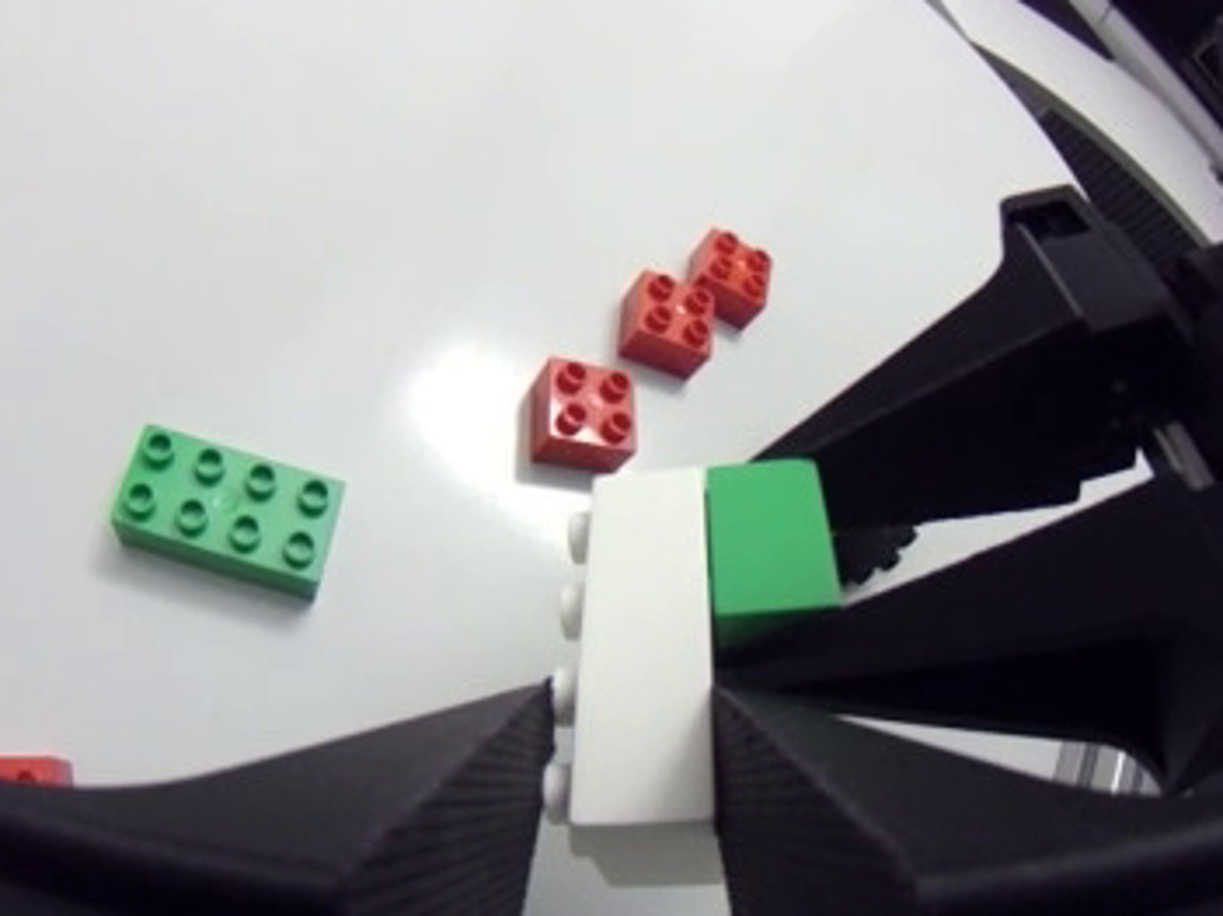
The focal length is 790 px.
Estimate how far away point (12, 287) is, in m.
0.20
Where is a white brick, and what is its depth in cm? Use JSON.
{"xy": [642, 677], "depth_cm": 11.8}
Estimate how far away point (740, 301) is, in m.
0.32
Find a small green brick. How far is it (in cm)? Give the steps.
Location: (771, 559)
Opposite edges: (708, 560), (835, 543)
Size in pixels = sqrt((835 - 708)**2 + (560 - 543)**2) = 128 px
Real size ~ 2.1 cm
Depth = focal length * real size / size in pixels = 790 * 2.1 / 128 = 13.0 cm
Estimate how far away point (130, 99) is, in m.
0.25
